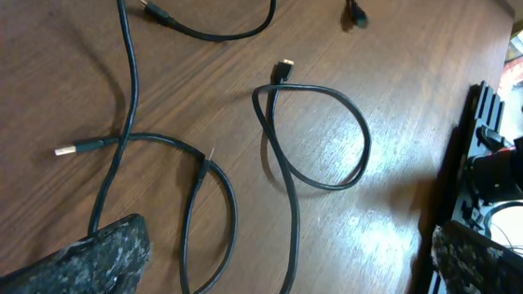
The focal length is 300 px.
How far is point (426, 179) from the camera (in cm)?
41.2
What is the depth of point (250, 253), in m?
0.277
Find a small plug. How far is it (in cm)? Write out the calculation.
Location: (150, 7)
Endpoints: (140, 2), (172, 24)
Apparent span = √((172 − 140)² + (24 − 2)²) = 39 px
Real span ≈ 3.8 cm
Depth = focal length × real span ÷ apparent span = 300 × 3.8 ÷ 39 = 29.2 cm
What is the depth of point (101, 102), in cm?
26.0
